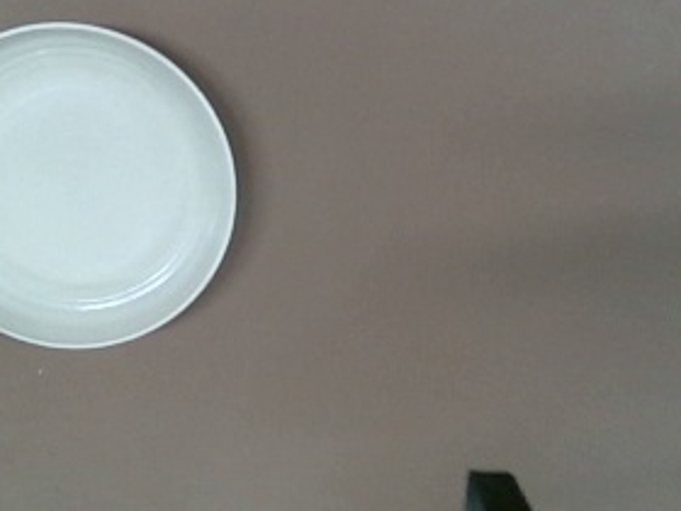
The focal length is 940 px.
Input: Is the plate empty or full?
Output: Empty
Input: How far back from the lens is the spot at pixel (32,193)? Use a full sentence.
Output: From where the picture was taken, the spot at pixel (32,193) is about 22.0 inches away.
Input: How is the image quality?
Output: The image is somewhat soft and grainy, with dim, muted lighting.
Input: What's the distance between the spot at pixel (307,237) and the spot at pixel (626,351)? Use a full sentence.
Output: The estimated distance from the spot at pixel (626,351) to the spot at pixel (307,237) is 8.6 inches.
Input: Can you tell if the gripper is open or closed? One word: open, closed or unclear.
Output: Unclear
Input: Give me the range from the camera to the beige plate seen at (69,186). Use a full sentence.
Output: Seen from the camera, the beige plate seen at (69,186) lies at a depth of 22.0 inches.
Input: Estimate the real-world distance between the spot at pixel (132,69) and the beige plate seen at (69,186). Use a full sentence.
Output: From the spot at pixel (132,69) to the beige plate seen at (69,186) it is 3.3 inches.
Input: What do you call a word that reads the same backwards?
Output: A palindrome
